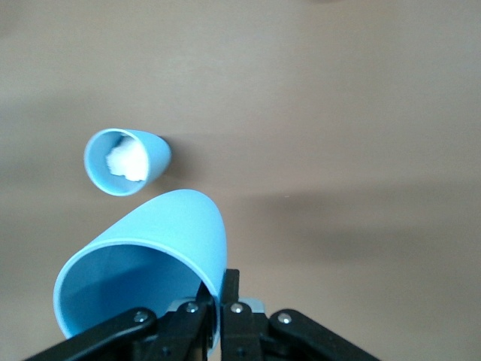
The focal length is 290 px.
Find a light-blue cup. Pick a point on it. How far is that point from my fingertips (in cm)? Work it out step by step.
Where the fingertips would meet: at (223, 287), depth ~ 16.4 cm
Light-blue cup: at (151, 261), depth ~ 19.3 cm
Ahead = object depth - fingertip depth = 19.3 - 16.4 = 2.9 cm
Right of the fingertips ~ -5.0 cm
Down from the fingertips ~ -0.7 cm
Total distance = sqrt(ahead**2 + right**2 + down**2) = sqrt(2.9**2 + (-5.0)**2 + (-0.7)**2) = 5.8 cm
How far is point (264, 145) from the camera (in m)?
0.416
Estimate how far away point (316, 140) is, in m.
0.406
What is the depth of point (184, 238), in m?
0.132
